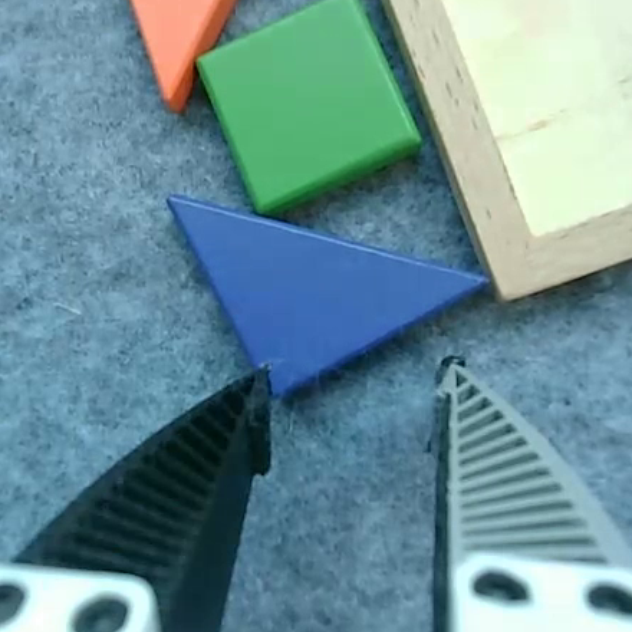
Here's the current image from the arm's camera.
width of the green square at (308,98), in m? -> 0.03 meters or so.
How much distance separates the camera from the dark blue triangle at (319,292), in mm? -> The depth is 123 millimeters.
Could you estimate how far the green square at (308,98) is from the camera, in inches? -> Approximately 5 inches.
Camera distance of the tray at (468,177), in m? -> Depth: 0.12 meters.
